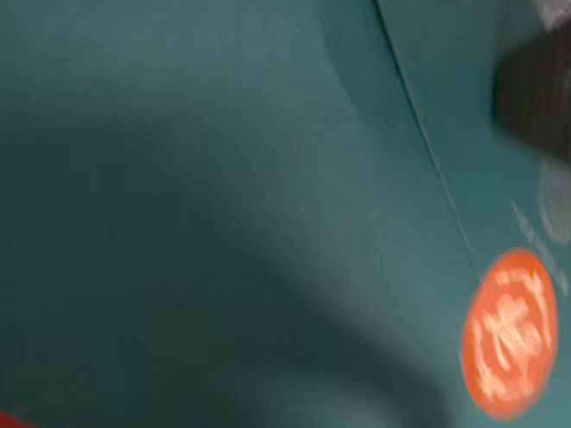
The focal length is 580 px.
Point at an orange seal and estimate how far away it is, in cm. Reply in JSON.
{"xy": [509, 343], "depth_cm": 13.0}
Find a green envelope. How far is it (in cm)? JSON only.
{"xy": [101, 139], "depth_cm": 8.3}
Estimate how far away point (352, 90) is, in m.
0.10
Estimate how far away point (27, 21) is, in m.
0.08
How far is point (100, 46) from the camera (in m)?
0.08
